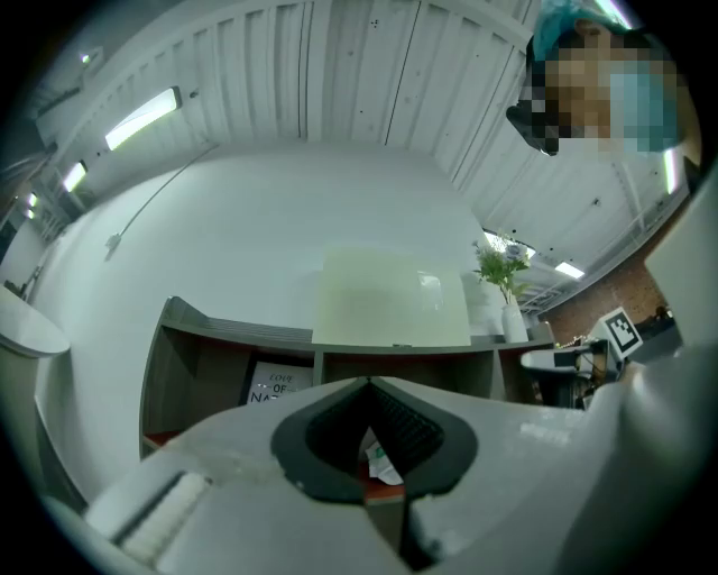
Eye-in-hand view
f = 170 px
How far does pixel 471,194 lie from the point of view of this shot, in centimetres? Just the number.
151.5

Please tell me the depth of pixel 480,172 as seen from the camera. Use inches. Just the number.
50.4

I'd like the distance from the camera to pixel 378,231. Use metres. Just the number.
0.561

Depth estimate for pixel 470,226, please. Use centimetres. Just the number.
69.3

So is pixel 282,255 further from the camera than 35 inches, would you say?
No

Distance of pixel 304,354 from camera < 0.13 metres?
No

